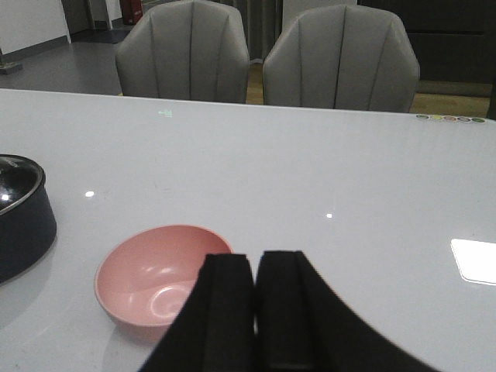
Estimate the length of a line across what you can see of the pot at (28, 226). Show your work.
True size ≈ 14.0 cm
Edges: (28, 159), (28, 267)
Size in pixels = 267 − 159 = 108 px
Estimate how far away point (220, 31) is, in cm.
127.3
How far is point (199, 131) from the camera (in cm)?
77.9
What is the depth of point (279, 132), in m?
0.773
